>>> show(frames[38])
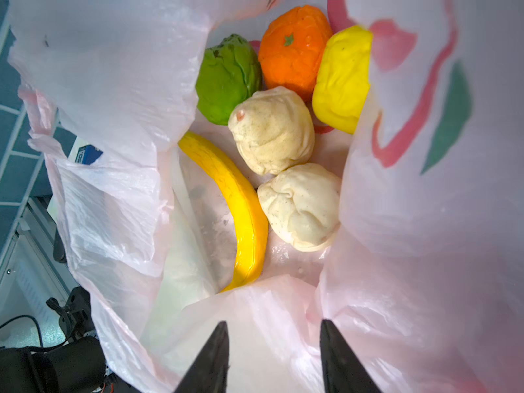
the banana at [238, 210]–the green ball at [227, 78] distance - 10.7 centimeters
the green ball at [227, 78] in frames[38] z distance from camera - 19.0 centimeters
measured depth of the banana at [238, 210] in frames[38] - 20.7 centimeters
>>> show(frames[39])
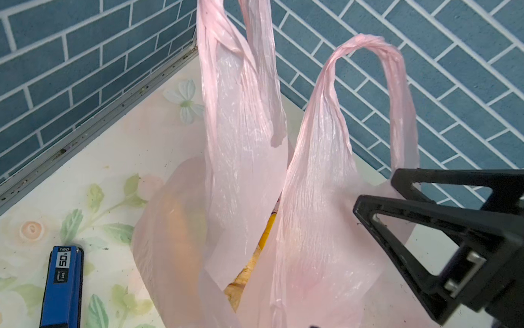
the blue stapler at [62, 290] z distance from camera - 23.0 centimeters
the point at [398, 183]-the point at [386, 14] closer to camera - The point at [398, 183]
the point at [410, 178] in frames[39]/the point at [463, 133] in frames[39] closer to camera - The point at [410, 178] in frames[39]
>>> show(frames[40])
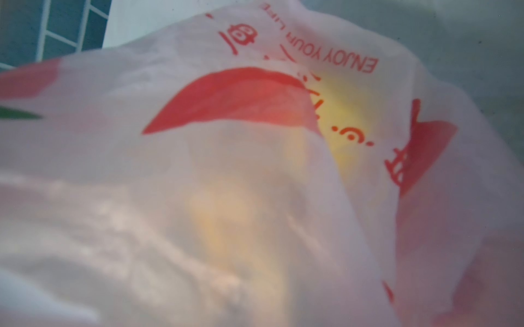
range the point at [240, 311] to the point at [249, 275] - 1.1 centimeters
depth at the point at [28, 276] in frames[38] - 40.6 centimeters
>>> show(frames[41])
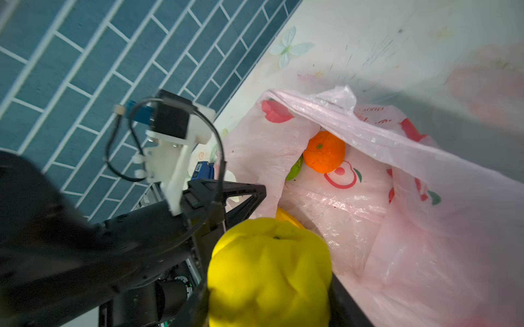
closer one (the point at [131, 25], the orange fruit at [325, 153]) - The orange fruit at [325, 153]
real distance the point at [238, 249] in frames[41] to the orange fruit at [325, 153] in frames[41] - 23.5 centimeters
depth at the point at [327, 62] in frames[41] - 39.2 centimeters
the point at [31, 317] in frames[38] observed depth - 39.9 centimeters
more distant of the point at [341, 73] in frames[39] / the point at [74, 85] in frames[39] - The point at [341, 73] in frames[39]
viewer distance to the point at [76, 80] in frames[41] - 33.6 centimeters
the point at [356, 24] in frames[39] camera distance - 58.0 centimeters
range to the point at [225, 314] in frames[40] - 6.2 centimeters
